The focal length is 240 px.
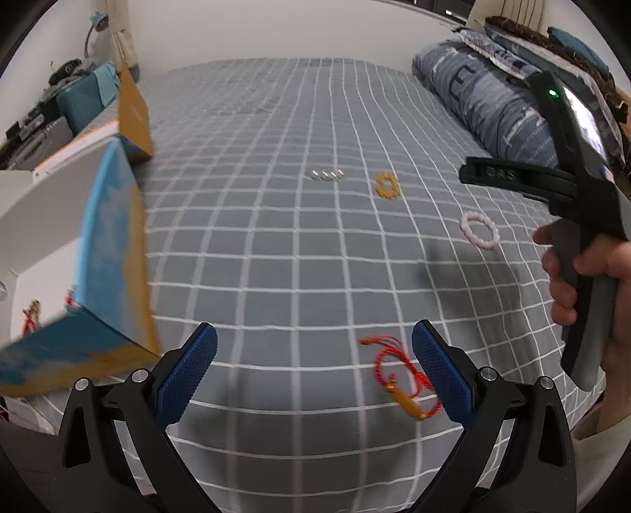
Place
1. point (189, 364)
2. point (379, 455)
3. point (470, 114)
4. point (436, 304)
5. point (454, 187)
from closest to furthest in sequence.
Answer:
point (189, 364) < point (379, 455) < point (436, 304) < point (454, 187) < point (470, 114)

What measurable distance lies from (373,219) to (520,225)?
0.293 m

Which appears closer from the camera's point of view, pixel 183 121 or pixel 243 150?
pixel 243 150

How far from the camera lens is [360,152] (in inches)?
15.98

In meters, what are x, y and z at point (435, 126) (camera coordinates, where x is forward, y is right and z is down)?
(0.579, 0.362, -0.395)

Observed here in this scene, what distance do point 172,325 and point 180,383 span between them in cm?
15.1

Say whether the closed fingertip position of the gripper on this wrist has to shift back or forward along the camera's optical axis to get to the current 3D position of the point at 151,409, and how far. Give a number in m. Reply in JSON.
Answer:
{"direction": "back", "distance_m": 0.080}

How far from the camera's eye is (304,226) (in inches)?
10.81

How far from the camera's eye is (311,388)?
17.0 cm

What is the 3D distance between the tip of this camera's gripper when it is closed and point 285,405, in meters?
0.084

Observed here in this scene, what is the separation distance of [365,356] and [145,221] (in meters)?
0.309

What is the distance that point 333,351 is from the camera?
19.3cm

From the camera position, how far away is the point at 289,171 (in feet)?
1.130

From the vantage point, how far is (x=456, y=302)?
0.757 ft

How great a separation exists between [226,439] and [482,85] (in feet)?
3.093

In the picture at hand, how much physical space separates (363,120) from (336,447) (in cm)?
62.9

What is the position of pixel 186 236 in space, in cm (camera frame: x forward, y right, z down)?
(25.3, -14.7, -2.6)

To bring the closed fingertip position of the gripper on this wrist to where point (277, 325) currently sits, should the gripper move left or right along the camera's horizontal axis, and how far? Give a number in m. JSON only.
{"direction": "left", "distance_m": 0.032}

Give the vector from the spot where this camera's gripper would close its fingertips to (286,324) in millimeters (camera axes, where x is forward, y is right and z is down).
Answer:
(75, -24, 22)

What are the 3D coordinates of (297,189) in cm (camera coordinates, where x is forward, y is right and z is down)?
(31.7, -2.1, -9.4)

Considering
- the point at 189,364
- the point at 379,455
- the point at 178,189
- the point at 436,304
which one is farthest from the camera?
the point at 178,189

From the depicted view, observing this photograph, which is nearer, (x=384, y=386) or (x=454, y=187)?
(x=384, y=386)

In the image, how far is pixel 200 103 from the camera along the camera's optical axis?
58.3 cm

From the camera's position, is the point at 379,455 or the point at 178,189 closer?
the point at 379,455

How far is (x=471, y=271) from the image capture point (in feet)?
0.841

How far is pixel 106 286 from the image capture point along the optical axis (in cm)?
12.1

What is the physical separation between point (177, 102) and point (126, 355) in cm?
82.6
